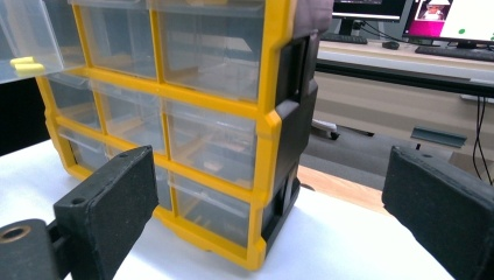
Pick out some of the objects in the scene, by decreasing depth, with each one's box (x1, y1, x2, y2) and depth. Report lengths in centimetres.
- black keyboard: [320, 33, 368, 44], 152.4 cm
- white desk: [315, 41, 494, 160], 129.5 cm
- black computer mouse: [382, 41, 400, 50], 129.3 cm
- computer monitor: [403, 0, 494, 48], 123.2 cm
- black keyboard: [415, 46, 494, 62], 114.7 cm
- white desk: [0, 141, 451, 280], 36.1 cm
- yellow drawer organizer: [37, 0, 332, 270], 23.3 cm

